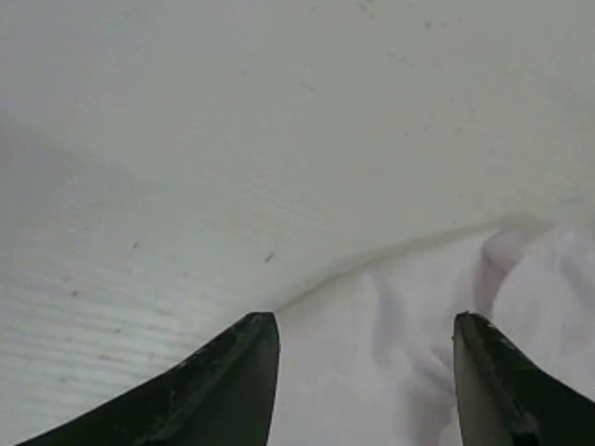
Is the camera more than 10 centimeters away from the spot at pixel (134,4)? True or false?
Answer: true
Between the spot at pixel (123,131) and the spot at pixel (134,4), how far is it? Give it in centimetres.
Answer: Looks like 5.7 centimeters.
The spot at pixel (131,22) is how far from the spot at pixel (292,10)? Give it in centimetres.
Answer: 8.1 centimeters or so.
